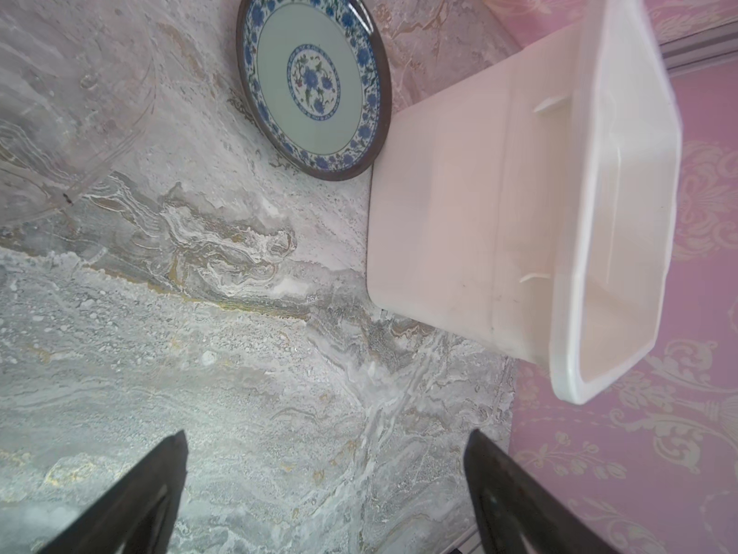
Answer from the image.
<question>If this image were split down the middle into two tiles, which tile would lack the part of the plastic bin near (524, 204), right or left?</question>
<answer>left</answer>
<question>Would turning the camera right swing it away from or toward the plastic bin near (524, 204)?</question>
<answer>toward</answer>
